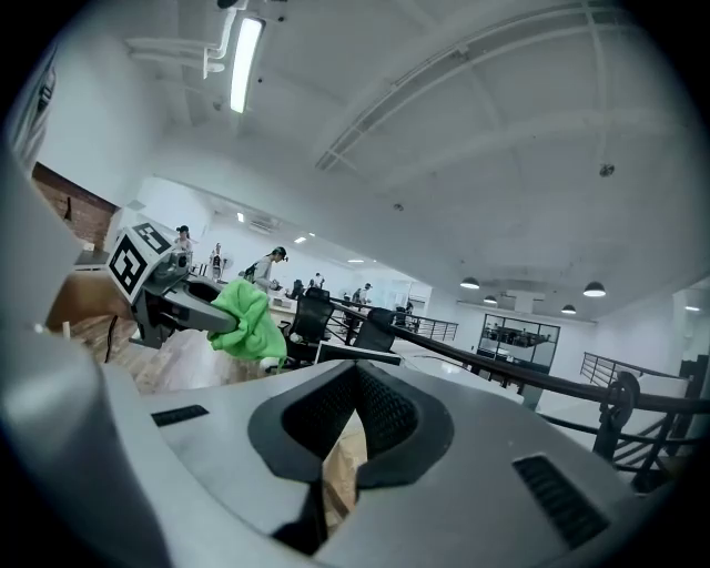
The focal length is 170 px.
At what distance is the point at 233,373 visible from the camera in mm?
1546

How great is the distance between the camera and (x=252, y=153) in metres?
2.314

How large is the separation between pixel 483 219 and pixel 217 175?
5.338 m

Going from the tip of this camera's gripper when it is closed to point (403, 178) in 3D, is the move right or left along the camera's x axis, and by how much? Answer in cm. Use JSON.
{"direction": "right", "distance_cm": 92.2}

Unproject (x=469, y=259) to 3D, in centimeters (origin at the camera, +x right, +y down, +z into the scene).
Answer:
(362.0, -62.1, 476.2)

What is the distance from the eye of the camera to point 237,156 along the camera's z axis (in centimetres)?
221.5

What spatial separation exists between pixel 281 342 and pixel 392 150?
3.247 meters

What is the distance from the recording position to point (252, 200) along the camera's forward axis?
2509 mm

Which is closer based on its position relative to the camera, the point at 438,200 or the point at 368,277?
the point at 438,200

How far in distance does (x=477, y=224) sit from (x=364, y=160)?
293.4cm

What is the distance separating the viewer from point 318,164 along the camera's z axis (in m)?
2.821

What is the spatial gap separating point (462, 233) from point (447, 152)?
2.340 metres

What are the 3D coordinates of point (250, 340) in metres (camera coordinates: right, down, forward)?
(-0.144, 0.083, 0.196)

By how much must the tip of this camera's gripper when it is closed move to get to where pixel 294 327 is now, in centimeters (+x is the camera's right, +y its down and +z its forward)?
(-85.0, 62.7, 206.3)

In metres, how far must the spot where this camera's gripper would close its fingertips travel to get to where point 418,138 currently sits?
3.098

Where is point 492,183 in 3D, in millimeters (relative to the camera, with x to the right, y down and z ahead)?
(2386, -1676, 2242)

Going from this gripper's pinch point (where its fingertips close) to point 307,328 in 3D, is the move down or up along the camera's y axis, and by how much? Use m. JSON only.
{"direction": "down", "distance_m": 0.635}

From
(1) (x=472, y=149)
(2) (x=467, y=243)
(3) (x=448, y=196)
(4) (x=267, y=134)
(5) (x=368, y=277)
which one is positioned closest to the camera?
(1) (x=472, y=149)

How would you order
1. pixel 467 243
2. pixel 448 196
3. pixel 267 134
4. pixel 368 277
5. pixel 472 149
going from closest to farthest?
pixel 472 149 < pixel 267 134 < pixel 448 196 < pixel 467 243 < pixel 368 277

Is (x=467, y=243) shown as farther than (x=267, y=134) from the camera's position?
Yes

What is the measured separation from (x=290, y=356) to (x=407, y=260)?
382.5 centimetres

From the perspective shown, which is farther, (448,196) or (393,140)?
(448,196)

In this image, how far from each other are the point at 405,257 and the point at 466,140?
317.1 centimetres

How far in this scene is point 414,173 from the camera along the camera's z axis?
2772 millimetres

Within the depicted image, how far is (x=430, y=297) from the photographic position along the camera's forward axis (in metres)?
5.253

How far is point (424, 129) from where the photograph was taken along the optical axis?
1.865 m

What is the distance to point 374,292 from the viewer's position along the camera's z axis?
581.7cm
